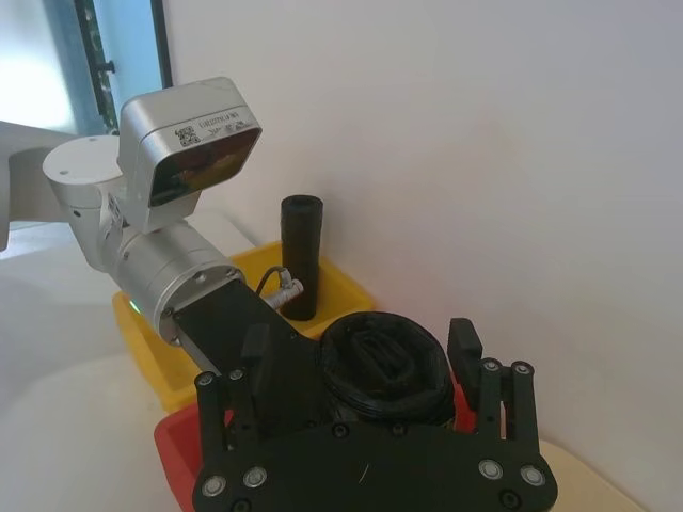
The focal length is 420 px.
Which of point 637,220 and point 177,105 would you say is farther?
point 637,220

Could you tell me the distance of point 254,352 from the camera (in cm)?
15.4

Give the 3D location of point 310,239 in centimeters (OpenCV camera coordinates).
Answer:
(-3.8, -1.8, 47.3)

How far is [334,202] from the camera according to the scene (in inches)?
19.73

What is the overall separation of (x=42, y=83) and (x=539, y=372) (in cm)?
208.7

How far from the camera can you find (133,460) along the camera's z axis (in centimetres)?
37.6

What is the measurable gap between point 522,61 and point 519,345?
21.8 centimetres

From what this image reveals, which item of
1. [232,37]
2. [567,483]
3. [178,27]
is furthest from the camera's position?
[178,27]

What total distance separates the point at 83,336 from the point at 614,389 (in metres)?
0.540

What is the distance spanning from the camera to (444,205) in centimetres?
37.0

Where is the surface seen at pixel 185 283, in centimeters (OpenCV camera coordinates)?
(-8.5, 1.5, 22.3)

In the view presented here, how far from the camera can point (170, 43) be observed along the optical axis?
0.769 m

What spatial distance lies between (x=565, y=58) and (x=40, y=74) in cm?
204.6

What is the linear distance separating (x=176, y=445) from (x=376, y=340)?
262mm

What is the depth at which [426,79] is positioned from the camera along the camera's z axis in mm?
346

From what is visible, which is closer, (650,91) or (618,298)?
(650,91)

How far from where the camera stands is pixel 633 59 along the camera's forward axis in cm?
23.2

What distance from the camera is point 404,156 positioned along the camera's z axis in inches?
15.37

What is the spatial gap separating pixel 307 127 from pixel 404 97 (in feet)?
0.532

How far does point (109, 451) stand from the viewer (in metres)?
0.382

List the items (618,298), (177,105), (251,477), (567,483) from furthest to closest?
(567,483) → (618,298) → (177,105) → (251,477)

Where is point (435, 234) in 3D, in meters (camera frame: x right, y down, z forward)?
(0.085, -0.020, 0.388)

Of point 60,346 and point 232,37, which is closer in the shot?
point 60,346
